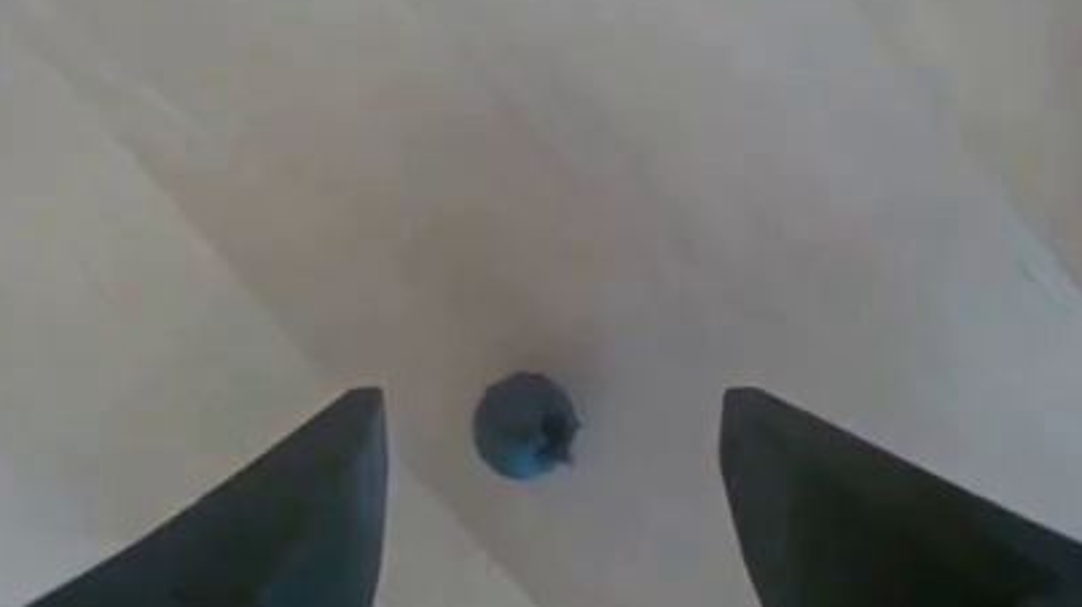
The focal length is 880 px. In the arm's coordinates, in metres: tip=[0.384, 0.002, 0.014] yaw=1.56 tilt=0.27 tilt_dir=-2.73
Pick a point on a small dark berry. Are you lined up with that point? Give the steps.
Small dark berry: at (527, 428)
Where the gripper would land: (568, 402)
Offset right in the picture ≈ -0.006 m
Offset up in the picture ≈ -0.003 m
Picture right, in the arm's axes = (cos(yaw), sin(yaw)) = (cos(1.56), sin(1.56)) = (0.011, 1.000)
Picture up, in the arm's axes = (-sin(yaw), cos(yaw)) = (-1.000, 0.011)
Move = offset right × picture right + offset up × picture up = -0.006 × (0.011, 1.000) + (-0.003) × (-1.000, 0.011) = (0.003, -0.006) m
Goal = tip + move = (0.384, 0.002) + (0.003, -0.006) = (0.387, -0.004) m
Length of the move = √(0.003² + (-0.006)²) = 0.007 m
Lined up (within 0.02 m)? 0.007 < 0.02, so yes
